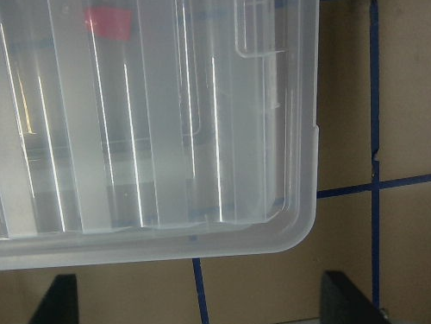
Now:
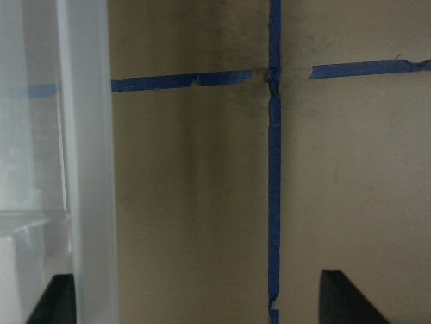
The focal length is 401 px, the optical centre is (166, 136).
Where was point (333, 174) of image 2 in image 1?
[415, 56]
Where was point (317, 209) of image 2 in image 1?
[405, 83]
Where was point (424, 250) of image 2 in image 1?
out of view
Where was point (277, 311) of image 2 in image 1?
[377, 161]
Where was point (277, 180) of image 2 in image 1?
[376, 64]
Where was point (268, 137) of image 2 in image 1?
[369, 33]
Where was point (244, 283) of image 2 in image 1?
[354, 142]
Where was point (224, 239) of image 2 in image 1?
[339, 111]
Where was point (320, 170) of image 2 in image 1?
[406, 54]
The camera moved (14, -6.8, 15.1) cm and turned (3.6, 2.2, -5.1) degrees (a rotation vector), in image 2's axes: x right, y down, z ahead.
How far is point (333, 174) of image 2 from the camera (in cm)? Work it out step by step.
Match in image 1: (415, 56)
Lens distortion: small
Without the rotation = (415, 56) rotated by (-3.6, -2.2, 5.1) degrees = (397, 104)
Disparity in y = 104 − 174 = -70 px
Pixels from centre = 104 − 136 = -32 px
Depth = (focal length × move down − pixels from centre × move ahead) ÷ disparity = (401 × (-6.8) − (-32) × 15.1) ÷ (-70) = (-2726.8 − (-483.2)) ÷ (-70) = -2243.6 ÷ (-70) = 32.1 cm
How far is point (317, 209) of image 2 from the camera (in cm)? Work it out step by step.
Match in image 1: (405, 83)
Lens distortion: small
Without the rotation = (405, 83) rotated by (-3.6, -2.2, 5.1) degrees = (386, 129)
Disparity in y = 129 − 209 = -80 px
Pixels from centre = 129 − 136 = -7 px
Depth = (focal length × move down − pixels from centre × move ahead) ÷ disparity = (401 × (-6.8) − (-7) × 15.1) ÷ (-80) = (-2726.8 − (-105.7)) ÷ (-80) = -2621.1 ÷ (-80) = 32.8 cm
